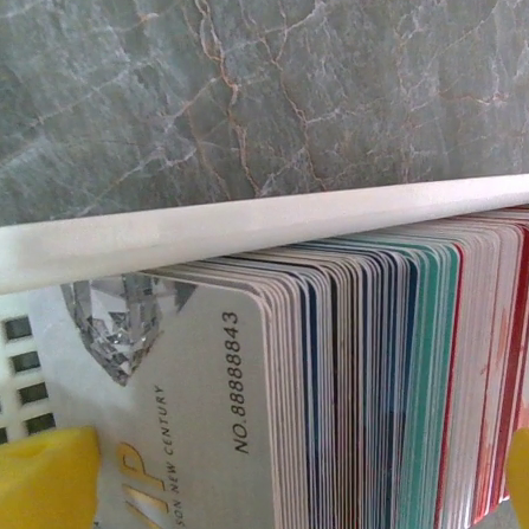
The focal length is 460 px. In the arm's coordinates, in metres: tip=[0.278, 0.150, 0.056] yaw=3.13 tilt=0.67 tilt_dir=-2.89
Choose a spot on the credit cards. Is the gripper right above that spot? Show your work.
Credit cards: at (395, 353)
Spot straight below the gripper: (307, 450)
Offset right in the picture ≈ 0.013 m
Offset up in the picture ≈ 0.022 m
Picture right, in the arm's axes = (cos(yaw), sin(yaw)) = (cos(3.13), sin(3.13)) = (-1.000, 0.012)
Picture up, in the arm's axes = (-sin(yaw), cos(yaw)) = (-0.012, -1.000)
Move = offset right * picture right + offset up * picture up = 0.013 * (-1.000, 0.012) + 0.022 * (-0.012, -1.000) = (-0.013, -0.022) m
Target = tip + move = (0.278, 0.150) + (-0.013, -0.022) = (0.265, 0.128) m
Length of the move = sqrt((-0.013)^2 + (-0.022)^2) = 0.026 m
Lined up (within 0.02 m)? 0.026 >= 0.02, so no
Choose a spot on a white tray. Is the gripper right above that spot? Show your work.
White tray: at (278, 223)
Spot straight below the gripper: (307, 450)
Offset right in the picture ≈ -0.007 m
Offset up in the picture ≈ 0.047 m
Picture right, in the arm's axes = (cos(yaw), sin(yaw)) = (cos(3.13), sin(3.13)) = (-1.000, 0.012)
Picture up, in the arm's axes = (-sin(yaw), cos(yaw)) = (-0.012, -1.000)
Move = offset right * picture right + offset up * picture up = -0.007 * (-1.000, 0.012) + 0.047 * (-0.012, -1.000) = (0.006, -0.047) m
Target = tip + move = (0.278, 0.150) + (0.006, -0.047) = (0.284, 0.103) m
Length of the move = sqrt(0.006^2 + (-0.047)^2) = 0.047 m
Lined up (within 0.02 m)? 0.047 >= 0.02, so no
